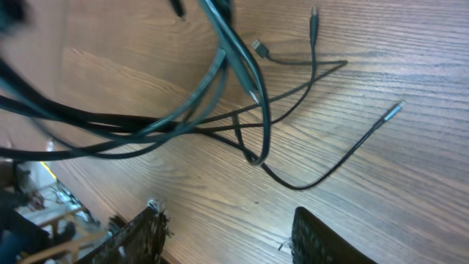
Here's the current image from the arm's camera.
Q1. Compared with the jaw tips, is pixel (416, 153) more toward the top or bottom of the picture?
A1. top

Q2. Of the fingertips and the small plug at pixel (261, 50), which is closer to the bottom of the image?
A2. the fingertips

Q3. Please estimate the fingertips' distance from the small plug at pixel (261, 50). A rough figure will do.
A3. approximately 33 centimeters

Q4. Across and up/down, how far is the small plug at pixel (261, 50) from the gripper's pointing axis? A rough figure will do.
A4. right 4 centimeters and up 3 centimeters

